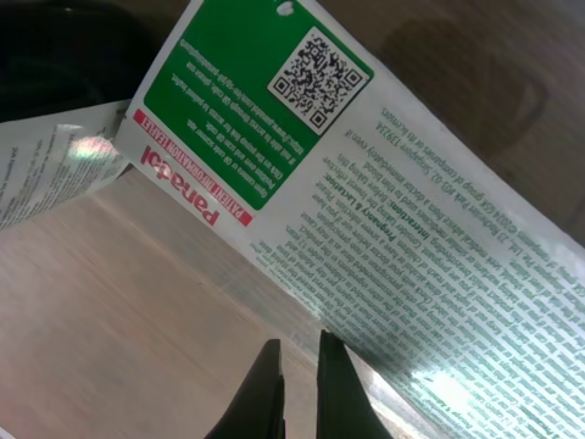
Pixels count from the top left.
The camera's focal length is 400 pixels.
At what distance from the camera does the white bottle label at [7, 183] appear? 7.5 cm
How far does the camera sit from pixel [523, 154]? 9.9 cm
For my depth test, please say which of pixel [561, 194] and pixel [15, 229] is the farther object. pixel [15, 229]
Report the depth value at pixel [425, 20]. 9.5 cm
